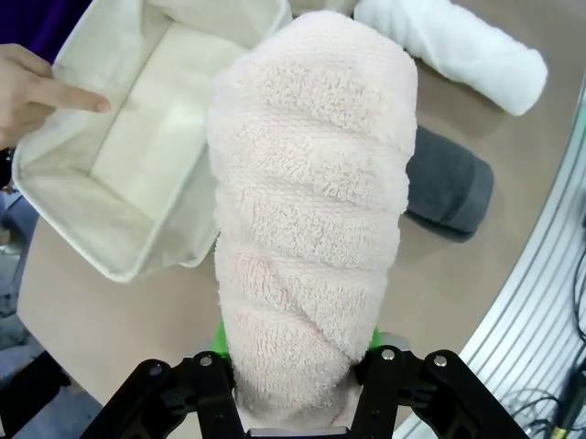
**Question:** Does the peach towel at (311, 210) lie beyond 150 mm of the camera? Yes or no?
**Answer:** No.

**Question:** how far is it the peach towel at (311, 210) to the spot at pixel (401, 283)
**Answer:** 291 mm.

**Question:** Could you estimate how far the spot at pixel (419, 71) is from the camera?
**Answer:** 335 mm.

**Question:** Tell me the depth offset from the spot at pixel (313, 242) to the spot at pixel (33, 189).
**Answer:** 186 mm.

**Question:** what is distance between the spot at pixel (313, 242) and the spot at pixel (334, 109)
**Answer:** 35 mm.

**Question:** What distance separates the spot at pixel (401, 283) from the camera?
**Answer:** 344 mm.

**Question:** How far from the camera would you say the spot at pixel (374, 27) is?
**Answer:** 300 mm.

